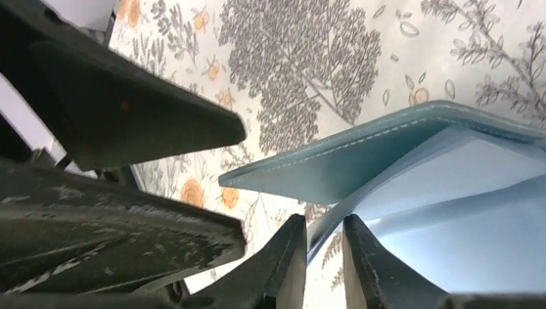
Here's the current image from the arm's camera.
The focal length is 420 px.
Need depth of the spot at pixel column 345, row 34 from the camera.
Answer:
21.8 centimeters
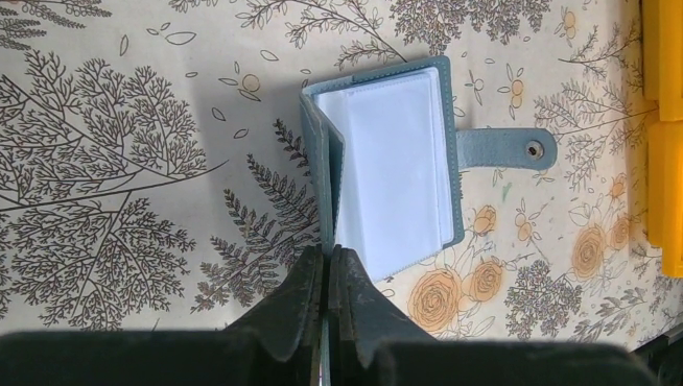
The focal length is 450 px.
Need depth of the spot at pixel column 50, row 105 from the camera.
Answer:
15.5 centimeters
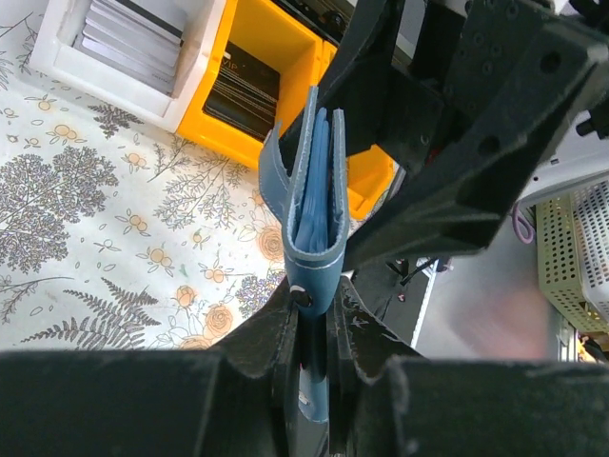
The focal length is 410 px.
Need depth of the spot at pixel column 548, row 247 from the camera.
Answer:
84.5 centimeters
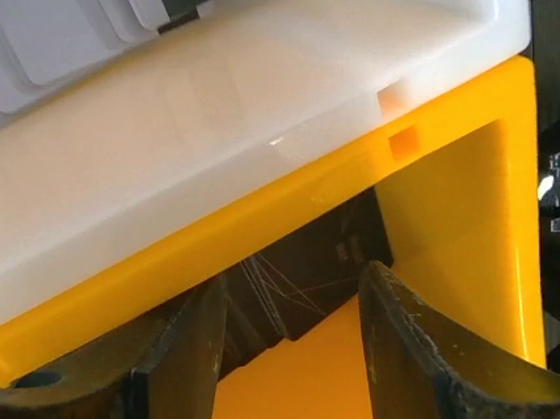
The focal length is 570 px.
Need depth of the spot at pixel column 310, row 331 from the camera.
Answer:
21.9 centimeters
